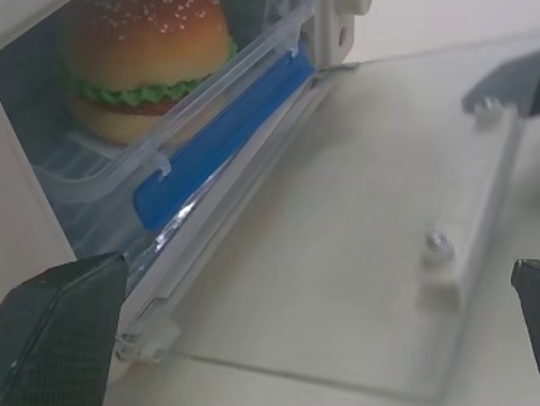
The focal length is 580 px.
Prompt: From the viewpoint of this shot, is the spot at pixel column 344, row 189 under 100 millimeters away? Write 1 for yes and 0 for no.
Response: 0

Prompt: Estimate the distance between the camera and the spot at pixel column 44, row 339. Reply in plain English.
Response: Seen from the camera, the spot at pixel column 44, row 339 lies at a depth of 68 millimeters.

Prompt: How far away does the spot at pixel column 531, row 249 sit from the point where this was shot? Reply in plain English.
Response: The distance between the camera and the spot at pixel column 531, row 249 comes out to 298 millimeters.

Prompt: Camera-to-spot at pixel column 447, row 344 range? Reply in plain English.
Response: As far as I can tell, the spot at pixel column 447, row 344 is 265 millimeters from the camera.

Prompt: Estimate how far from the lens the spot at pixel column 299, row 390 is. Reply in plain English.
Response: In this image, the depth of the spot at pixel column 299, row 390 is roughly 258 millimeters.

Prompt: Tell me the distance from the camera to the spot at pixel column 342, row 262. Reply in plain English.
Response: The z-distance from the camera to the spot at pixel column 342, row 262 is 309 millimeters.

